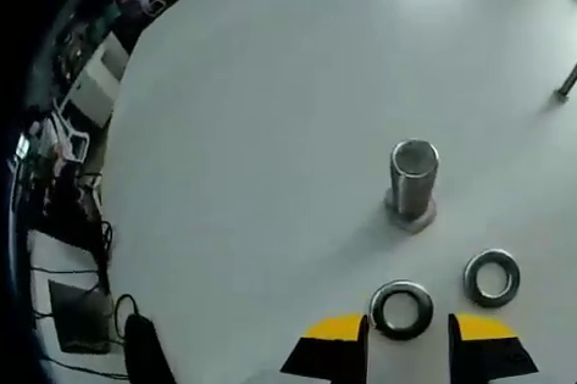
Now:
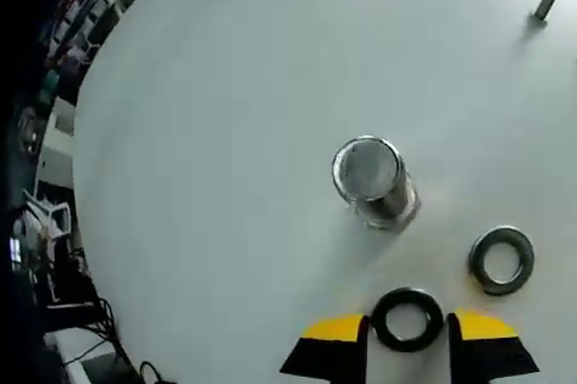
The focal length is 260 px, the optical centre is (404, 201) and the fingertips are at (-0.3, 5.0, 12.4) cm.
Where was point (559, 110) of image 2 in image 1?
[562, 170]
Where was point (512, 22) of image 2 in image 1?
[539, 94]
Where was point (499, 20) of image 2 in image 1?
[529, 90]
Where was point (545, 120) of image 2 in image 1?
[549, 176]
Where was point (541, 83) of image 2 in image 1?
[551, 147]
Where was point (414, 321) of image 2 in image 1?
[408, 313]
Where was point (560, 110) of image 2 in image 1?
[563, 171]
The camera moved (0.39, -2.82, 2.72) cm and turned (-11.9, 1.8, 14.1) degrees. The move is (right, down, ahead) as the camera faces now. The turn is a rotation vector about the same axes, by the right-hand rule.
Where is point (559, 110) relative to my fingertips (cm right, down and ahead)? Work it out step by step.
Match in image 1: (562, 170)
Lens distortion: too large to triangulate
Estimated depth ≈ 13.5 cm
Right of the camera ≈ 9.7 cm
Down from the camera ≈ -5.7 cm
Offset = (right, down, depth) - fingertips = (9.7, -5.7, 13.5) - (-0.3, 5.0, 12.4) = (10.0, -10.7, 1.1) cm
Between the fingers? no
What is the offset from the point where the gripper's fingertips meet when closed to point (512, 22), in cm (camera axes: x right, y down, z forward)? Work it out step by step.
Match in image 1: (539, 94)
Lens distortion: too large to triangulate
Estimated depth ≈ 14.4 cm
Right of the camera ≈ 7.9 cm
Down from the camera ≈ -13.1 cm
Offset = (right, down, depth) - fingertips = (7.9, -13.1, 14.4) - (-0.3, 5.0, 12.4) = (8.2, -18.1, 2.0) cm
Between the fingers? no
